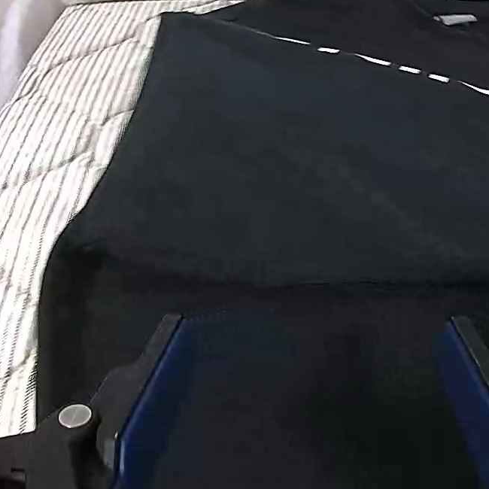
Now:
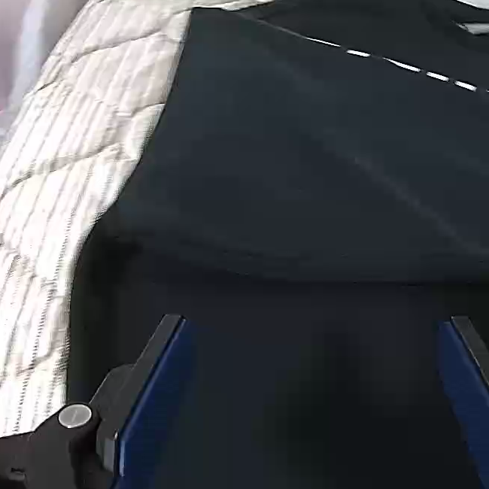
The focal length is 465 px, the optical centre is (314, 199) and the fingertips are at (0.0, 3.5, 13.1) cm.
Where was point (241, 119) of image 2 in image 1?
[207, 122]
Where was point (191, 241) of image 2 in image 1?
[157, 246]
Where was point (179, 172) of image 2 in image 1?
[147, 179]
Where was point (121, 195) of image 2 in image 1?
[90, 203]
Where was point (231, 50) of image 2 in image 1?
[200, 54]
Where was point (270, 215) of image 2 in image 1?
[237, 218]
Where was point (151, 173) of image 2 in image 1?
[120, 180]
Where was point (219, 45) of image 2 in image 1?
[187, 50]
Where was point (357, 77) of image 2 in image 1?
[328, 76]
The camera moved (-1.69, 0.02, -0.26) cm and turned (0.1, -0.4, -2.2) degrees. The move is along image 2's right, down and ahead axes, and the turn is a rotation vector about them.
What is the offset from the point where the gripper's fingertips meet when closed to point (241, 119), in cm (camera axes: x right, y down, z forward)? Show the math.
Same point in image 1: (207, 122)
Lens distortion: small
With the camera's turn undone = (207, 122) rotated by (-0.1, 0.4, 2.2) degrees = (213, 119)
Disparity in x = 213 − 241 = -28 px
Pixels from centre = 213 − 314 = -101 px
Depth = (focal length × move right − pixels from centre × move ahead) ÷ disparity = (465 × (-1.69) − (-101) × (-0.26)) ÷ (-28) = (-785.85 − 26.26) ÷ (-28) = -812.11 ÷ (-28) = 29.0 cm
Right of the camera ≈ -4.7 cm
Down from the camera ≈ -5.1 cm
From the fingertips = (right, down, depth) − fingertips = (-4.7, -5.1, 29.0) − (0.0, 3.5, 13.1) = (-4.7, -8.6, 15.9) cm
Is that point where the fingertips would close? no
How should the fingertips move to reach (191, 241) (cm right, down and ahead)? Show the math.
Same point in image 1: (157, 246)
Lens distortion: too large to triangulate
Depth by eye ≈ 23.3 cm
Right of the camera ≈ -6.4 cm
Down from the camera ≈ 2.1 cm
From the fingertips = (right, down, depth) − fingertips = (-6.4, 2.1, 23.3) − (0.0, 3.5, 13.1) = (-6.4, -1.4, 10.2) cm
Is that point where the fingertips would close? no
